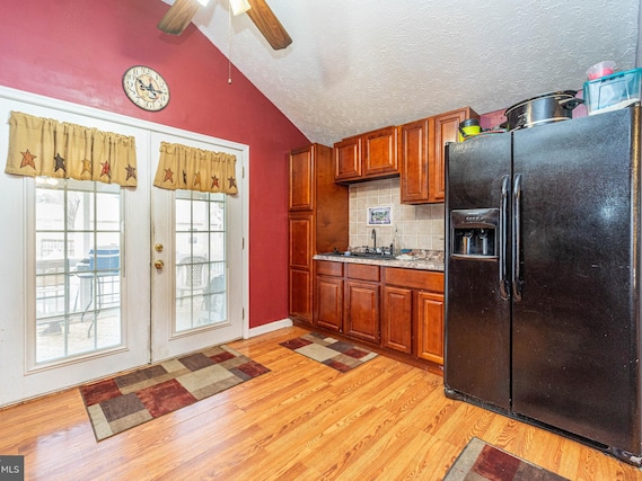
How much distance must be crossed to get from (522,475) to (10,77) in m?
3.75

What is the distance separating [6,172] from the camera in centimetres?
191

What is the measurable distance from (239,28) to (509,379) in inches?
136

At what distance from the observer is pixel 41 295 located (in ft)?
6.83

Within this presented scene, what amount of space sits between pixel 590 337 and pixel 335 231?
98.2 inches

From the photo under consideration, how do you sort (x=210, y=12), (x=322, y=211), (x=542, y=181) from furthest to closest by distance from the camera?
1. (x=322, y=211)
2. (x=210, y=12)
3. (x=542, y=181)

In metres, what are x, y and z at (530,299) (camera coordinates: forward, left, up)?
(1.86, -1.23, -0.35)

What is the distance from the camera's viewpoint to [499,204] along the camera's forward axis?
6.42 ft

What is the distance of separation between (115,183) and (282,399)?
6.85 ft

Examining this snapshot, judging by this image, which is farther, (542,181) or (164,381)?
(164,381)

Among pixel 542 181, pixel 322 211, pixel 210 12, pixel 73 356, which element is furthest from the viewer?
pixel 322 211

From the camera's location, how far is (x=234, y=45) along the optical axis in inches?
116

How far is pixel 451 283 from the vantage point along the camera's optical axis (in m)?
2.16

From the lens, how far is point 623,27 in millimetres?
1979

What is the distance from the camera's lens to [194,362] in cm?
268

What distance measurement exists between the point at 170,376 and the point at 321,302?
1.61 meters

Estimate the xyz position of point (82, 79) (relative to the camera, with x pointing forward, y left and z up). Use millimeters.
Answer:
(2214, 1787, 1209)

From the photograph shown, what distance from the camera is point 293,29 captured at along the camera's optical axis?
2.59 metres

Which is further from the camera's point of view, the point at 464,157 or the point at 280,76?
the point at 280,76

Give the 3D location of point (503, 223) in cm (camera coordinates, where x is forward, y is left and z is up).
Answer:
(191, -110, 10)

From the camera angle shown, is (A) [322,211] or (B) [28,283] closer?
(B) [28,283]

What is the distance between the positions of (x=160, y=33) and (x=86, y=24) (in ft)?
1.89

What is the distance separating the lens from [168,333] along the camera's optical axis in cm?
273
